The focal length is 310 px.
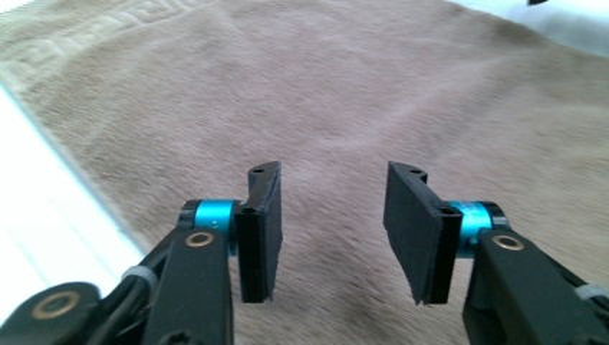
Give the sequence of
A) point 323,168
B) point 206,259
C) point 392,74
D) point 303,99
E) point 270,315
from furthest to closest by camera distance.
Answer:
point 392,74, point 303,99, point 323,168, point 270,315, point 206,259

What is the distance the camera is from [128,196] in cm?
16.3

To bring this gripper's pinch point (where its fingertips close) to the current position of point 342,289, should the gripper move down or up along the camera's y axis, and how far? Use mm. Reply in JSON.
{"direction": "down", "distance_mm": 46}

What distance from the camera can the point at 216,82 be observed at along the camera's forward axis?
22.1 cm

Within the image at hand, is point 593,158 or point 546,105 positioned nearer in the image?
point 593,158

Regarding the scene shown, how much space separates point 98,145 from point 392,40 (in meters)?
0.236

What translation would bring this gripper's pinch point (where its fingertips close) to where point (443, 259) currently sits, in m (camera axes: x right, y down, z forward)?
(0.024, 0.014, -0.039)

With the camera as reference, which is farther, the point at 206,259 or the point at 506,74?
the point at 506,74

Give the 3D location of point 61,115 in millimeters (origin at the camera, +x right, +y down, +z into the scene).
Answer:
(-152, -36, 193)

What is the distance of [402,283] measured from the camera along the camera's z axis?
146mm

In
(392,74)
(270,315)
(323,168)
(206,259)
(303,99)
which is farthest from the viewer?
(392,74)

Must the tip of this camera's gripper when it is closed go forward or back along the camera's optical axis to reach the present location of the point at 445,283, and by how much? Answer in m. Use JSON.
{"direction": "back", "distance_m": 0.037}

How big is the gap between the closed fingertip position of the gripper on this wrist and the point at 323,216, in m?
0.053

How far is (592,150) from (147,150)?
28.5 centimetres

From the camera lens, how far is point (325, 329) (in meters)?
0.132

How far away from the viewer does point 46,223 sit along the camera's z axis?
15.1 cm

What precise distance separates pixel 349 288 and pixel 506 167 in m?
0.129

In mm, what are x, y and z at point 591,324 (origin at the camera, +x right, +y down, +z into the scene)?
(45, 24, 49)

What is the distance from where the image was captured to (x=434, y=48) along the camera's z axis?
266 mm

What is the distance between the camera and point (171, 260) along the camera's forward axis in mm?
63

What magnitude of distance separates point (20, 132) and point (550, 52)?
0.406m

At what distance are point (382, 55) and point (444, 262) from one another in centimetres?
21.6

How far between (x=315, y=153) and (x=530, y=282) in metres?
0.140

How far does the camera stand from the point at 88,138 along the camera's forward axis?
0.184 metres

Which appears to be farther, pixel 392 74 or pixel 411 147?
pixel 392 74

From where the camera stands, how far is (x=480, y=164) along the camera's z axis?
19.3 cm

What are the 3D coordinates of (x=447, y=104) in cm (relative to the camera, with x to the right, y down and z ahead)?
(10.3, -4.9, 22.4)
